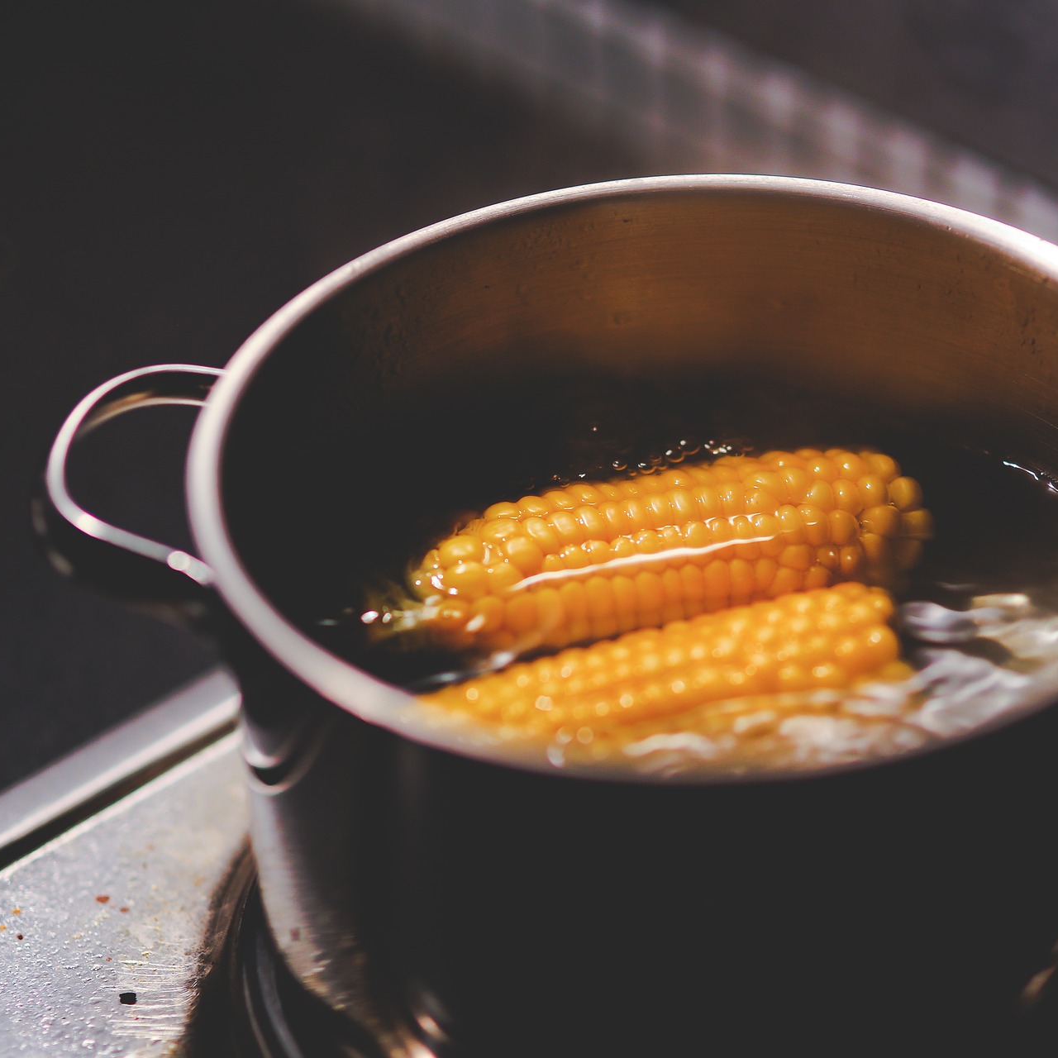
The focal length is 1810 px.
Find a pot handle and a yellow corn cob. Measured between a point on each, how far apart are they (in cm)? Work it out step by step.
Pot handle: at (104, 538), depth ≈ 35.6 cm
Yellow corn cob: at (662, 549), depth ≈ 45.8 cm
Offset in the image plane ≈ 11.1 cm
Depth offset = 45.8 - 35.6 = 10.2 cm
Distance = √(offset in the image plane² + depth offset²) = √(11.1² + 10.2²) = 15.1 cm
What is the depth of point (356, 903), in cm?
34.4
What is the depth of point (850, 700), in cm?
41.2
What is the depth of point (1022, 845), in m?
0.323
